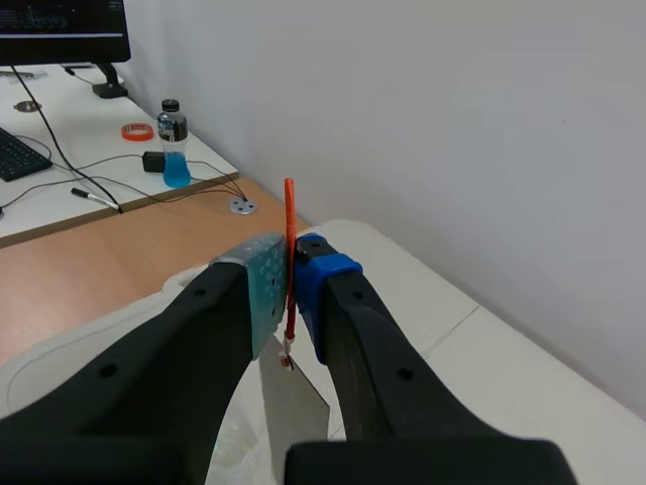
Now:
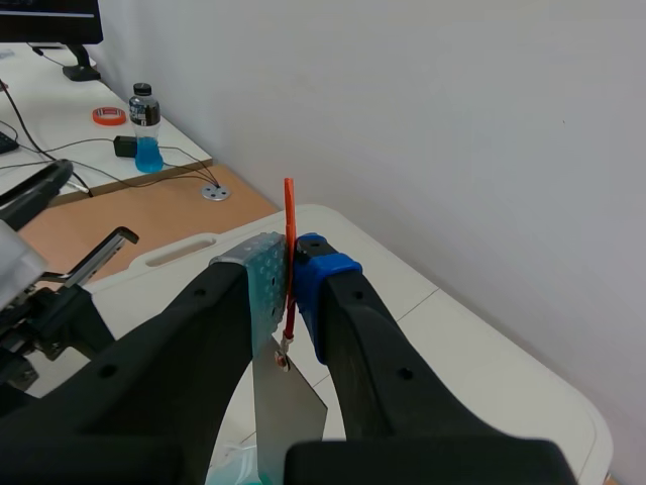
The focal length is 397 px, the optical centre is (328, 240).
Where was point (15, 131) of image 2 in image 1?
[49, 150]
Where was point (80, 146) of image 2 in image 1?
[110, 162]
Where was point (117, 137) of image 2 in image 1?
[145, 153]
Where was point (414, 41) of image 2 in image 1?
[448, 49]
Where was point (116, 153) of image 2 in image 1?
[145, 168]
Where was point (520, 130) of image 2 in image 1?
[565, 139]
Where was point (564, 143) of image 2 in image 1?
[615, 152]
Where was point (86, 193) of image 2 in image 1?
[116, 209]
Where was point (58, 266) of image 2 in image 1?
[92, 285]
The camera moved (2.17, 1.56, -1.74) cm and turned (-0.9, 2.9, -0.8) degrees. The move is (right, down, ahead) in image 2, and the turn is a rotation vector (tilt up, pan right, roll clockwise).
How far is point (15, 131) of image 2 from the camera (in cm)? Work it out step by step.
In image 1: (49, 150)
Lens distortion: small
Without the rotation = (49, 150) rotated by (0.9, -2.9, 0.8) degrees = (18, 136)
Disparity in y = 136 - 131 = 5 px, too small to triangulate
Estimated depth: about 105.2 cm
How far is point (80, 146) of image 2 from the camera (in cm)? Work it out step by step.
In image 1: (110, 162)
Lens distortion: small
Without the rotation = (110, 162) rotated by (0.9, -2.9, 0.8) degrees = (83, 150)
Disparity in y = 150 - 146 = 4 px, too small to triangulate
Estimated depth: about 106.2 cm
